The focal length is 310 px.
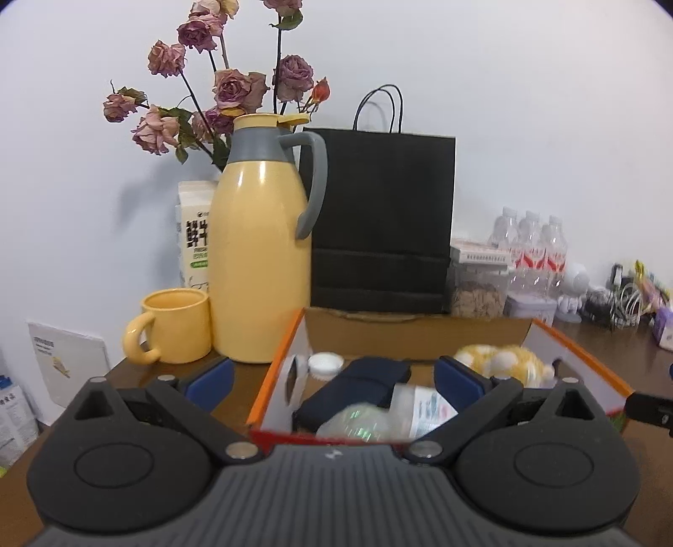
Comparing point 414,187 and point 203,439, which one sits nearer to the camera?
point 203,439

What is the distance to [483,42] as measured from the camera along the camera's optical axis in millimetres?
492

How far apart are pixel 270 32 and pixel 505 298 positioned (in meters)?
0.714

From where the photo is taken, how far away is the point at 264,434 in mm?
170

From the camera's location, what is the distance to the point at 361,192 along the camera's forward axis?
49.0 centimetres

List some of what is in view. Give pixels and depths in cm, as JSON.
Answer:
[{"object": "white cap", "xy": [324, 364], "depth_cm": 36.2}, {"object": "yellow mug", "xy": [173, 333], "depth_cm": 35.2}, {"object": "yellow-and-white plush toy", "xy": [505, 358], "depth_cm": 23.7}, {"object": "dark blue case", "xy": [358, 389], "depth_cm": 28.2}, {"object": "black paper bag", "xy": [383, 219], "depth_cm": 49.5}, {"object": "yellow thermos jug", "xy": [257, 253], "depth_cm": 35.6}]

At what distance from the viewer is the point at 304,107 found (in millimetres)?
353

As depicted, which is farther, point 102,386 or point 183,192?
point 183,192

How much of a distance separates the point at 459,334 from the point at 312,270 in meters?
0.252

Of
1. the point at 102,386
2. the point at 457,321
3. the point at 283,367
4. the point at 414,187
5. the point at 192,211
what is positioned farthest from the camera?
the point at 414,187

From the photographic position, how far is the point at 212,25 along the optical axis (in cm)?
29.2

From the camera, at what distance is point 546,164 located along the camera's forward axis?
557 millimetres

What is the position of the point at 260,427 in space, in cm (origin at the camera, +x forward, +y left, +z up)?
(18.2, 4.8, -9.4)

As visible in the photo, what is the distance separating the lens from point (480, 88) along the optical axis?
1.720ft

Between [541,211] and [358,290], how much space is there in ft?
1.524

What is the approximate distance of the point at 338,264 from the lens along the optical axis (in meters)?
0.511

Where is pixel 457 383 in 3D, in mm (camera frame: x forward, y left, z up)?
(114, -49, -41)

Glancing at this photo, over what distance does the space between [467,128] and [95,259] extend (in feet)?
3.045
